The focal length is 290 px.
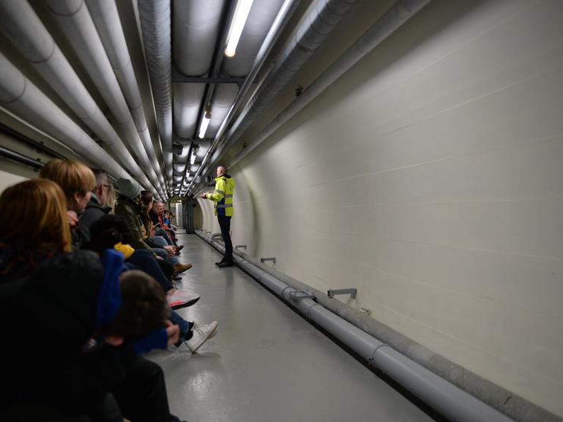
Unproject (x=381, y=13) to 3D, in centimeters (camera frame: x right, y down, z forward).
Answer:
(66, -133, 199)

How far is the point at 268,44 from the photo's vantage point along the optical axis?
2.60m

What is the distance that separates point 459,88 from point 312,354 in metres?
1.87

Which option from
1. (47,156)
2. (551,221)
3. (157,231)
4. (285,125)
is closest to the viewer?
(551,221)

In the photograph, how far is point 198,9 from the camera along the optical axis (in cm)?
222

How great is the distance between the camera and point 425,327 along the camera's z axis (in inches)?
72.6

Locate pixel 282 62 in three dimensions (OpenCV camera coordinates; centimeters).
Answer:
(1, -126, 245)

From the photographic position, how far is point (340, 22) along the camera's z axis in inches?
73.6

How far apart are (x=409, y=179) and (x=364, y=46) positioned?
0.93m

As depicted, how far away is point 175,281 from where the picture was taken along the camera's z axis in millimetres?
4032

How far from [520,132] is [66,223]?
1.94m

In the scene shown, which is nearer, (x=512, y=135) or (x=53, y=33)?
(x=512, y=135)

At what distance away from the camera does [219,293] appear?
3.57m

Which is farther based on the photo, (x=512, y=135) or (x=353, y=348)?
(x=353, y=348)

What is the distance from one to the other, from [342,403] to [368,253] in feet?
3.66

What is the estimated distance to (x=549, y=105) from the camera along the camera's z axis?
1224mm

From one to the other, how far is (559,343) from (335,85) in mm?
2219

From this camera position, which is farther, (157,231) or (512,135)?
(157,231)

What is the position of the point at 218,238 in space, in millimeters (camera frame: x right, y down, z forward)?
(-1777, 774, 7949)

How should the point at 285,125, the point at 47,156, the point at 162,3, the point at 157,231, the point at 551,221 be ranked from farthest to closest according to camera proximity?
the point at 157,231 → the point at 285,125 → the point at 47,156 → the point at 162,3 → the point at 551,221

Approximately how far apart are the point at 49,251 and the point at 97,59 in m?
1.58

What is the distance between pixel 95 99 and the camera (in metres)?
3.19

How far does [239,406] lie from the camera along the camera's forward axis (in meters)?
1.52
